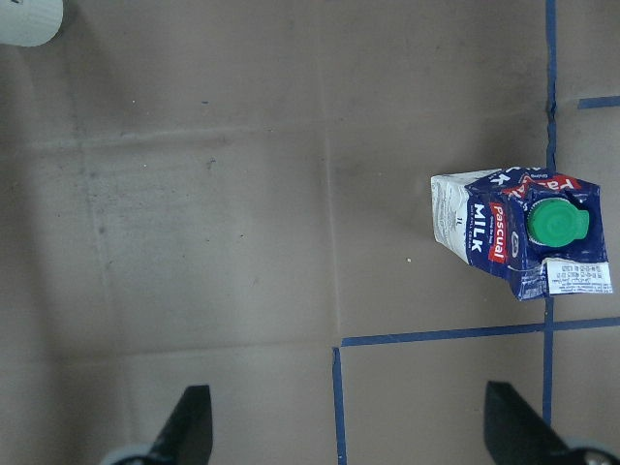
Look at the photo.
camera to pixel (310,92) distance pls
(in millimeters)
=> 456 mm
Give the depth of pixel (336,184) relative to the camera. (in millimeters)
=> 472 mm
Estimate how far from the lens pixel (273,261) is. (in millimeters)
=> 486 mm
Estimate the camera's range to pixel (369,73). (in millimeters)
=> 453 mm
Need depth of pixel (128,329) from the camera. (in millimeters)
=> 500 mm
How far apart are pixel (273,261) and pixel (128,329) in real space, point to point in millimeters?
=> 181 mm
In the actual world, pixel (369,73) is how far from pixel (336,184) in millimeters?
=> 116 mm
